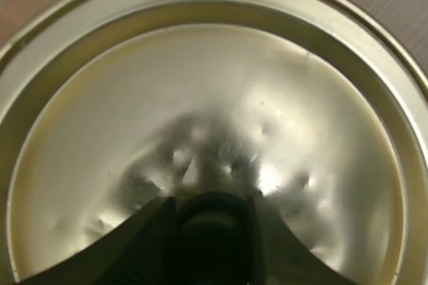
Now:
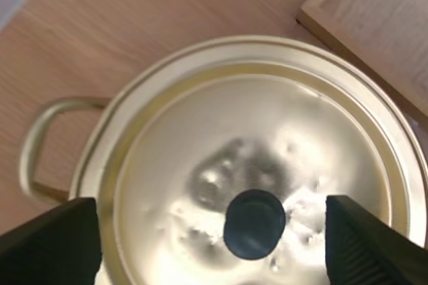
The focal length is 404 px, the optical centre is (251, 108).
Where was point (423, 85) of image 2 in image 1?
hidden
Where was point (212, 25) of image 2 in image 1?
hidden
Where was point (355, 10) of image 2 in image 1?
hidden
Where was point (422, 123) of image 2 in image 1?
hidden
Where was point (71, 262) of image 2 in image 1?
on the gripper
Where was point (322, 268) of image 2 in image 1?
hidden
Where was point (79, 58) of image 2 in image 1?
hidden
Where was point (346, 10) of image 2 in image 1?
hidden
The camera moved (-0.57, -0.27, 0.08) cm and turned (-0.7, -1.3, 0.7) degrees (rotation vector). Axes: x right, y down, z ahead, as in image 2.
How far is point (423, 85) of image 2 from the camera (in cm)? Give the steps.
Same point in image 1: hidden, so can't triangulate
Depth by eye ≈ 23.7 cm
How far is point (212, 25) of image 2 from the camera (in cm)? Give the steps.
Same point in image 1: hidden, so can't triangulate
Depth by eye ≈ 24.4 cm
